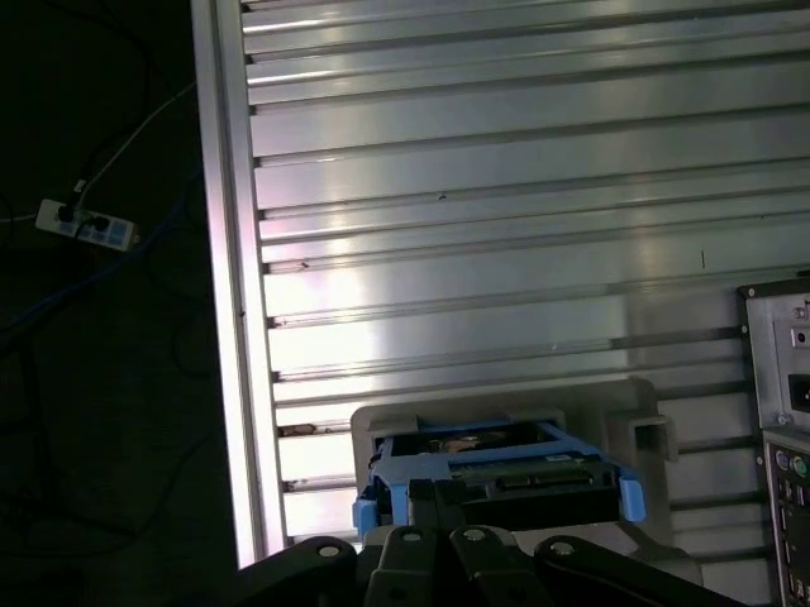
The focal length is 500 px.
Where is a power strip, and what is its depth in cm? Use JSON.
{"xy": [90, 223], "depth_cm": 119.3}
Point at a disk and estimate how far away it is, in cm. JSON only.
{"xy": [532, 474], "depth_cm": 21.5}
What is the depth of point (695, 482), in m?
0.357
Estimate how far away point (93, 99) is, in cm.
122.5
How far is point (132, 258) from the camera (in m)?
1.202
